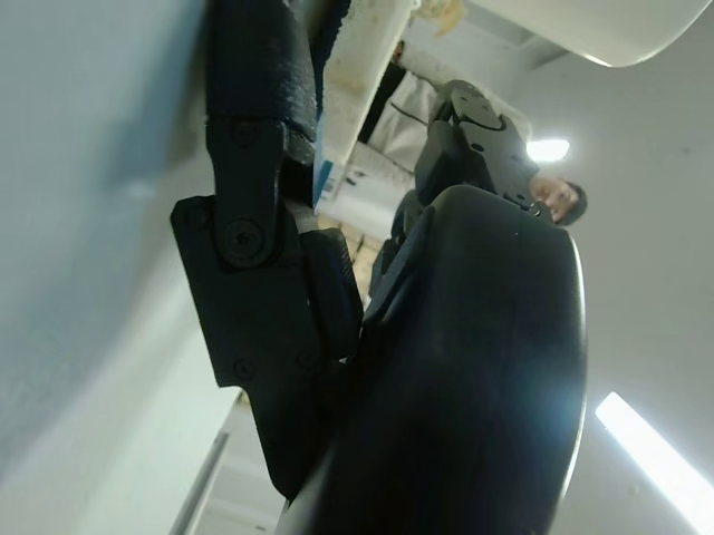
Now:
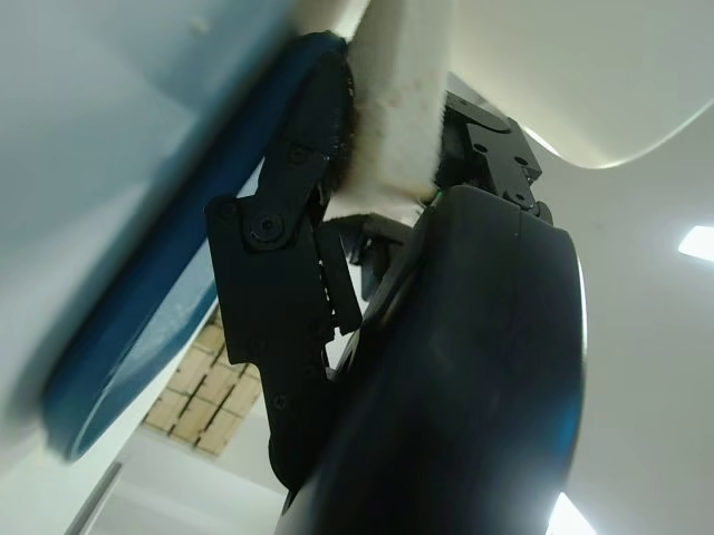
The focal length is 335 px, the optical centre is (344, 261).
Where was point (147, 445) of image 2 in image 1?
[246, 423]
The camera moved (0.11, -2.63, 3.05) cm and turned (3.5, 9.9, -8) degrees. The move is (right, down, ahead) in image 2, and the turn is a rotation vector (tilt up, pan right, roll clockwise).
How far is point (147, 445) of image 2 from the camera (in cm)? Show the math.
Same point in image 1: (246, 423)
Lens distortion: small
With the camera's turn undone = (246, 423) rotated by (-3.5, -9.9, 8) degrees = (148, 441)
Disparity in y = 441 − 445 = -4 px, too small to triangulate
Depth by eye ≈ 301.7 cm
